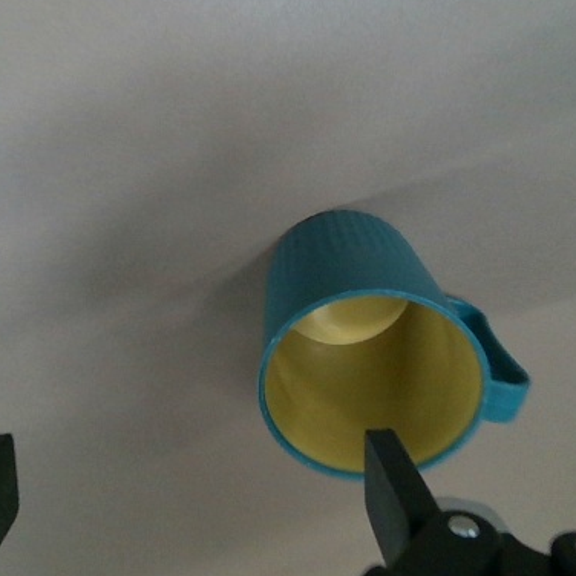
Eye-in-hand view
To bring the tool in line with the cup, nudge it right.
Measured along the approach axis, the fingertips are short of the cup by 0.145 m.
